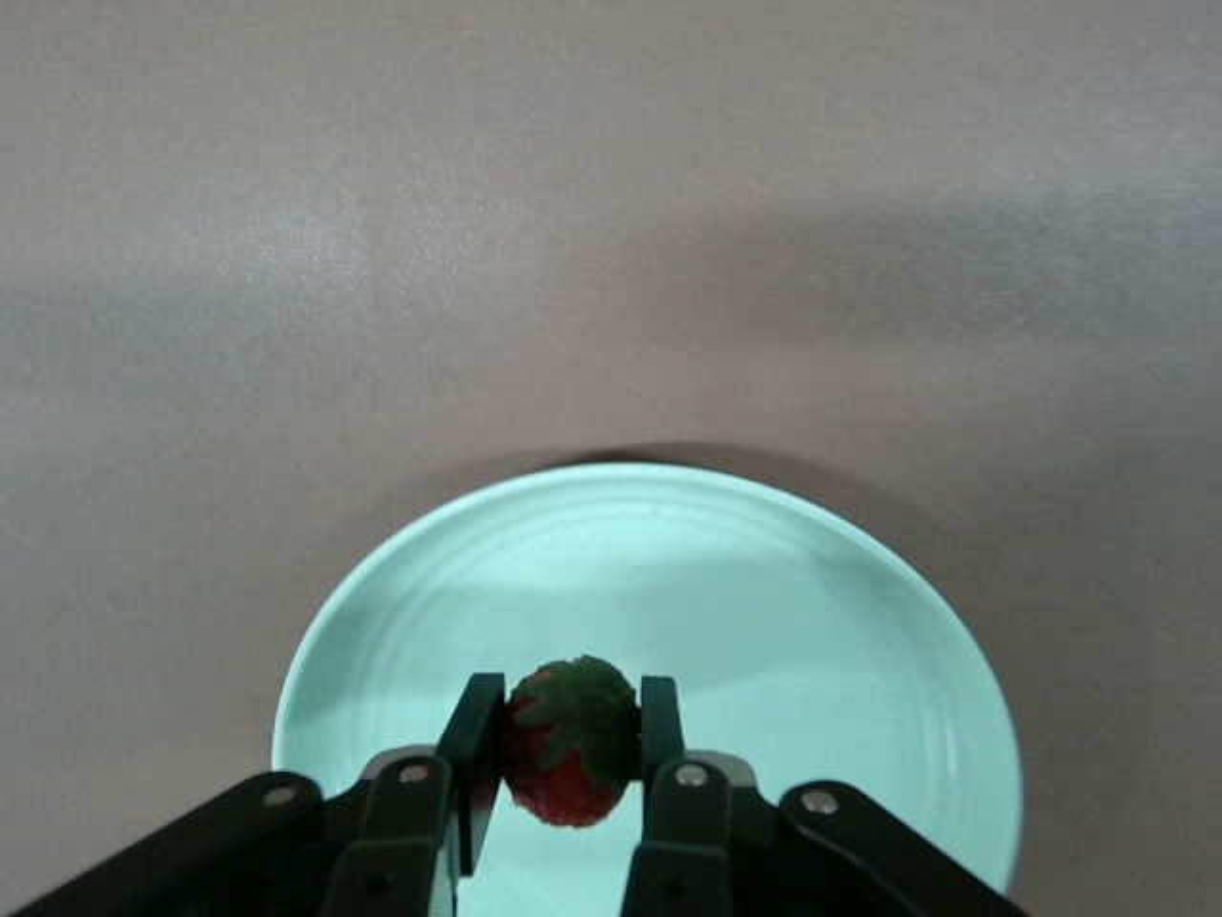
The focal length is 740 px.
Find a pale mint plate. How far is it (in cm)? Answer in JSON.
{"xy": [821, 663], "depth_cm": 20.5}
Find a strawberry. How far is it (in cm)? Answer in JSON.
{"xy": [569, 715], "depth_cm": 14.5}
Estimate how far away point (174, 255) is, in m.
0.197
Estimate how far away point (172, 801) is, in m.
0.243
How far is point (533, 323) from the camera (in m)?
0.194
